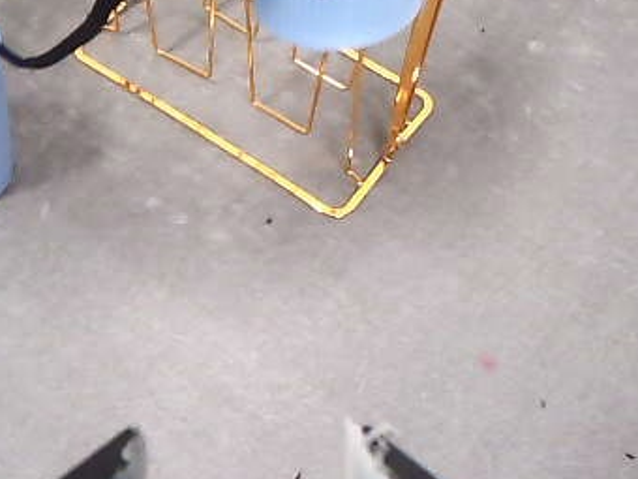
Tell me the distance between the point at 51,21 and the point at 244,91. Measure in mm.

about 147 millimetres

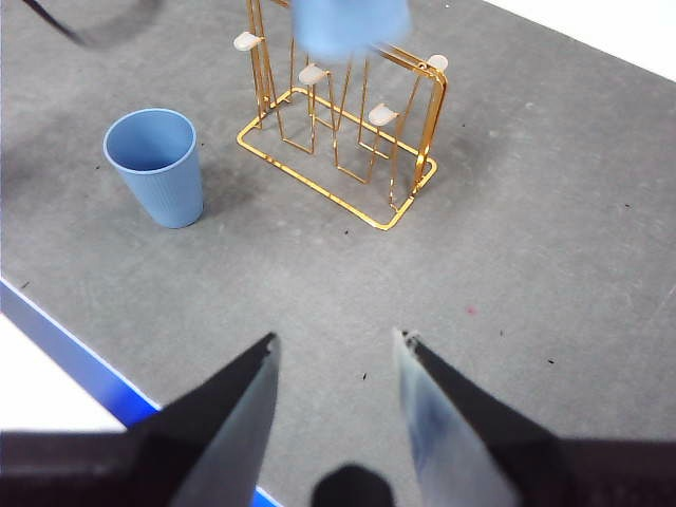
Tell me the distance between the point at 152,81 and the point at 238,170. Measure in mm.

about 194 millimetres

